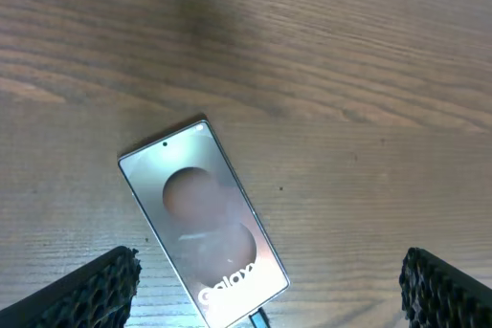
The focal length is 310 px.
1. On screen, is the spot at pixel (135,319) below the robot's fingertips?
yes
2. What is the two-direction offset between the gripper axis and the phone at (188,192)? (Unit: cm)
7.1 centimeters left, 7.1 centimeters down
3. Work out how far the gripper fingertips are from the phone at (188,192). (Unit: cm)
18.1 centimeters
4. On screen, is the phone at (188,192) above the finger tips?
yes
